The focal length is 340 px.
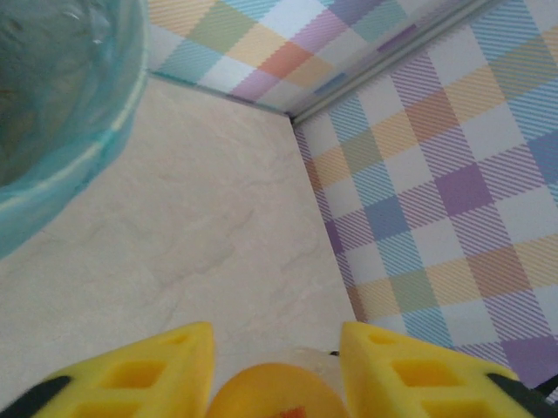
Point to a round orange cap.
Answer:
(277, 396)

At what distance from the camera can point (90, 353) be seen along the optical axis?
363 mm

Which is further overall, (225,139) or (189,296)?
(225,139)

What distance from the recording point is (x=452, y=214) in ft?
2.367

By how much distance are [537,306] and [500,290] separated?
62mm

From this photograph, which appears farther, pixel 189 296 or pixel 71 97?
pixel 189 296

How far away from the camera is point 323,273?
29.50 inches

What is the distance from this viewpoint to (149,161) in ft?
1.674

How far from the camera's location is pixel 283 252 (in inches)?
26.45

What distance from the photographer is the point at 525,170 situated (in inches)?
25.28

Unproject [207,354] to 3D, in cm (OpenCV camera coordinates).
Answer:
(-1.7, 3.7, 8.6)

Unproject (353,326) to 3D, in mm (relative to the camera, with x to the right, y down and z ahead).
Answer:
(19, 28, 84)

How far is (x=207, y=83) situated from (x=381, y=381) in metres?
0.699

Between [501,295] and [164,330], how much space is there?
0.636m

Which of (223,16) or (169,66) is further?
(169,66)

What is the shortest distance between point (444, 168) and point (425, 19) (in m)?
0.310

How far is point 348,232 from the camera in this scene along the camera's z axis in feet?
2.855

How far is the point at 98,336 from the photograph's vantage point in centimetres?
37.4
